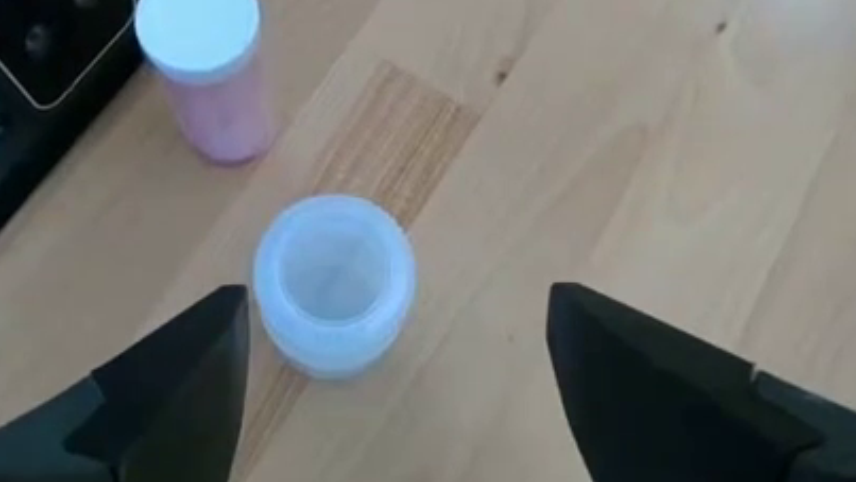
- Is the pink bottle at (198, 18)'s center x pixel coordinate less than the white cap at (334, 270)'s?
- Yes
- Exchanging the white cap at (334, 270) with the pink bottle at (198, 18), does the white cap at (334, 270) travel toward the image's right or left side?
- Left
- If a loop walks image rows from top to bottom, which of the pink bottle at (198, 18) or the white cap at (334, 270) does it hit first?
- The pink bottle
